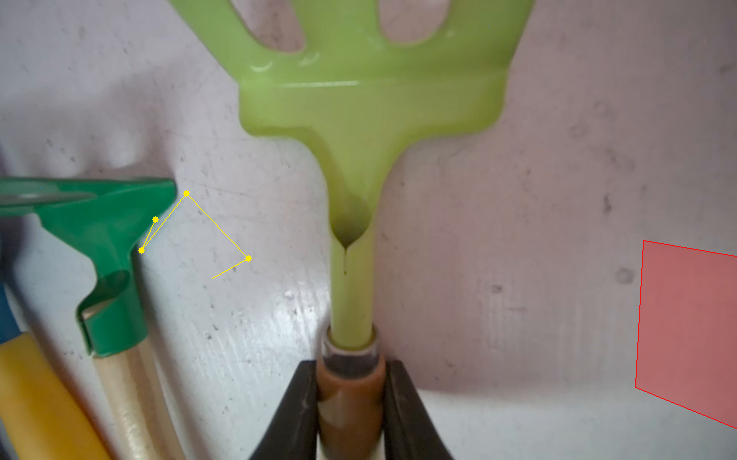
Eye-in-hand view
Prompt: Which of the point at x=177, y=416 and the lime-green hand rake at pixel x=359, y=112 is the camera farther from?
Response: The point at x=177, y=416

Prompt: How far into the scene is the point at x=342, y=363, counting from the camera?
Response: 3.1 in

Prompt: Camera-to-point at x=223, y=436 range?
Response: 4.9 in

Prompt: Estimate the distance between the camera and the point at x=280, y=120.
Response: 2.9 in

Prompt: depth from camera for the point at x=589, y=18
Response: 2.4 in

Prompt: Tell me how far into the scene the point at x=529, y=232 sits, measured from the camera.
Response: 3.0 in

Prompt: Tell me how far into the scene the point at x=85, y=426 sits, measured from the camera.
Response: 5.3 in

